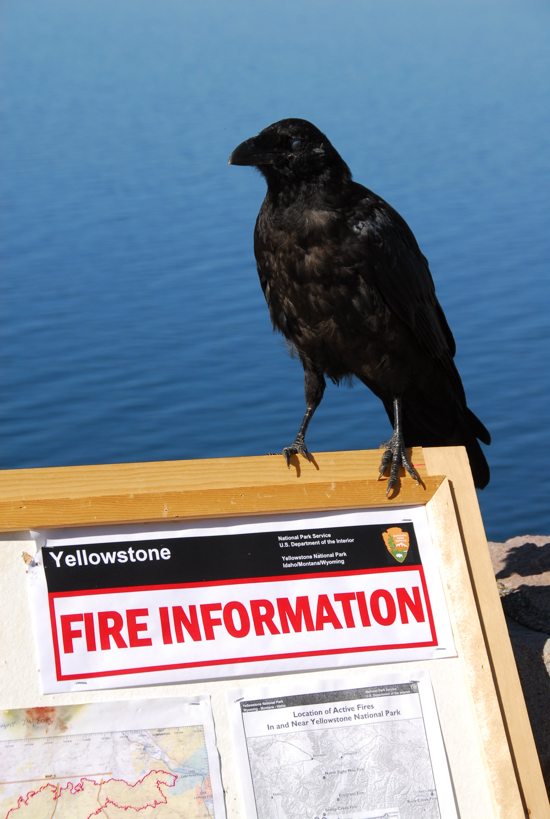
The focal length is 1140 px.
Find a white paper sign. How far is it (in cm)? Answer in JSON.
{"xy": [235, 599], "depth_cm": 119.4}
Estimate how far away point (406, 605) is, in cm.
123.6
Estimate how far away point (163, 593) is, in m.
1.182
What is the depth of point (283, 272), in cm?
162.7
